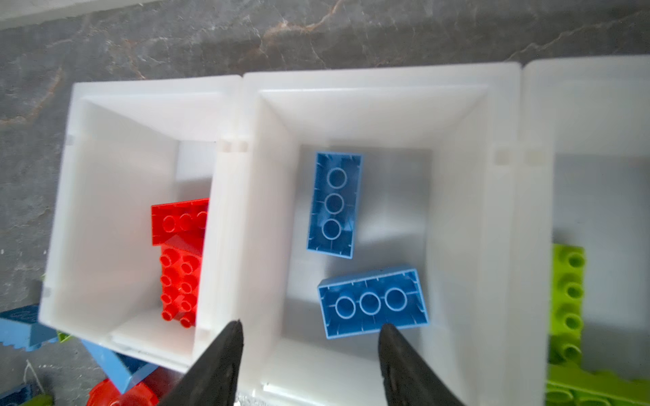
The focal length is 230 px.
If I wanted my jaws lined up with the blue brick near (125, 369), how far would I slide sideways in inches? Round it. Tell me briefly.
Should be 6 in left.
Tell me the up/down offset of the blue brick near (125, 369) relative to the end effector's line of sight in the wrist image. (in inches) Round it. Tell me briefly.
4 in down in the wrist view.
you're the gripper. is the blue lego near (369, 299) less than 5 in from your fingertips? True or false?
True.
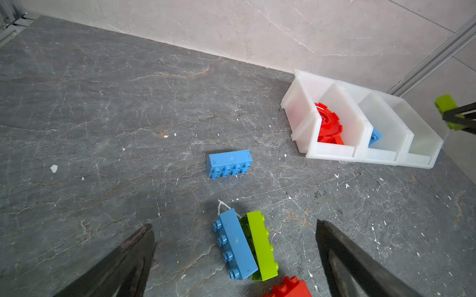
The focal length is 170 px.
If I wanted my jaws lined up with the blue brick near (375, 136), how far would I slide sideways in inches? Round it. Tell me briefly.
Should be 12 in right.
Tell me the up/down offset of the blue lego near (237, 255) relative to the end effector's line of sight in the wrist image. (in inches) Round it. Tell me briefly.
4 in down in the wrist view.
